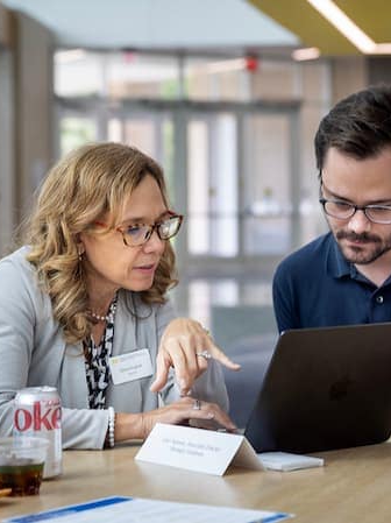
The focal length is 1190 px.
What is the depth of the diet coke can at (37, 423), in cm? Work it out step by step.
Edges: (41, 386), (43, 479)
Real size ≈ 16.1 cm
Size in the image = √((43 − 41)² + (479 − 386)²) = 93 px
Depth = focal length × real size ÷ size in the image = 1190 × 16.1 ÷ 93 = 206.0 cm
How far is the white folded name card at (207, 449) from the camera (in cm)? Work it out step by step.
Edges: (140, 447), (263, 467)
Real size ≈ 22.7 cm
Size in the image = √((263 − 140)² + (467 − 447)²) = 125 px
Depth = focal length × real size ÷ size in the image = 1190 × 22.7 ÷ 125 = 216.1 cm
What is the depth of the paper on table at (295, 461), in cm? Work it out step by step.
Edges: (260, 461), (324, 462)
Real size ≈ 11.7 cm
Size in the image = √((324 − 260)² + (462 − 461)²) = 64 px
Depth = focal length × real size ÷ size in the image = 1190 × 11.7 ÷ 64 = 217.5 cm
